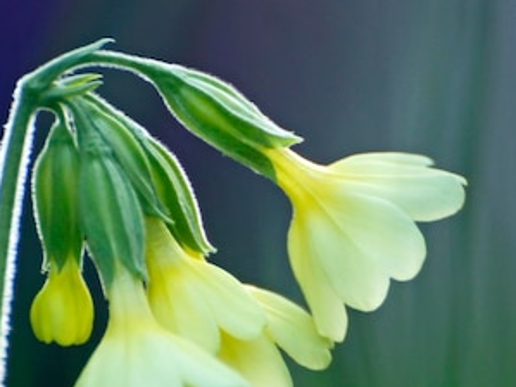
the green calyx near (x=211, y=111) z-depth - 6.6 inches
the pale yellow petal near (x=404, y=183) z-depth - 6.6 inches
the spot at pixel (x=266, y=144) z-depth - 6.8 inches
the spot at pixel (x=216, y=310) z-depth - 6.4 inches
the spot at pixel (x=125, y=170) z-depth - 6.5 inches
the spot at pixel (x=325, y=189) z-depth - 6.8 inches
